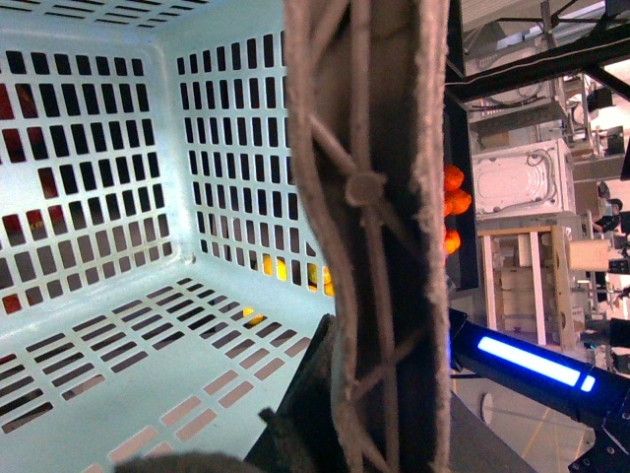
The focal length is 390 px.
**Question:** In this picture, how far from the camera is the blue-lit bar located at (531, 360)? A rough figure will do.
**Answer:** approximately 40 centimeters

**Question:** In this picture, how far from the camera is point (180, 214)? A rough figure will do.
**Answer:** approximately 34 centimeters

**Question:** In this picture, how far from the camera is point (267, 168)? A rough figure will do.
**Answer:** approximately 28 centimeters

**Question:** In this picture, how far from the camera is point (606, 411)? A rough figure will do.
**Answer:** approximately 34 centimeters

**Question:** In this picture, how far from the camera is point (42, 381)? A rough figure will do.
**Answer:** approximately 25 centimeters

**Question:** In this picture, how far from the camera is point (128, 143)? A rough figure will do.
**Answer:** approximately 30 centimeters

